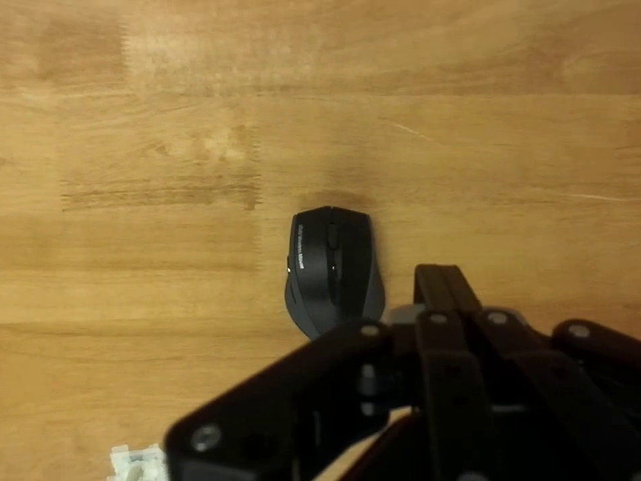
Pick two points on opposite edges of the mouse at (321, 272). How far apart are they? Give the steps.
Actual size: about 6.3 cm
Edge pixels: (286, 279), (377, 261)
Size in the image = sqrt((377 - 286)^2 + (279 - 261)^2) = 93 px
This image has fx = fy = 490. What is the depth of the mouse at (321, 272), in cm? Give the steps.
Depth = focal length * actual size / size in the image = 490 * 6.3 / 93 = 33.2 cm
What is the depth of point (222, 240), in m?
0.349
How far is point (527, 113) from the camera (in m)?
0.345
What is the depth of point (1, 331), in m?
0.352
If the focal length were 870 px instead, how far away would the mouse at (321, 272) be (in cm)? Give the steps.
Depth = focal length * actual size / size in the image = 870 * 6.3 / 93 = 58.9 cm
